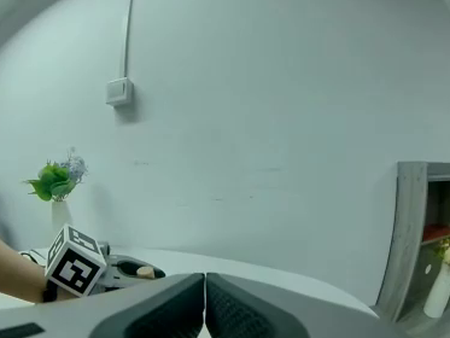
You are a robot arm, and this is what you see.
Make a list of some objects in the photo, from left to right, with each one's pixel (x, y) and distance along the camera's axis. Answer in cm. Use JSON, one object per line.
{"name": "green leafy plant", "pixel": [56, 180], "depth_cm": 44.8}
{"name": "white vase", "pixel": [60, 214], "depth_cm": 48.7}
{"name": "white fiducial marker cube", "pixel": [75, 261], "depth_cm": 20.5}
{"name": "white electrical box", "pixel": [120, 92], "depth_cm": 55.4}

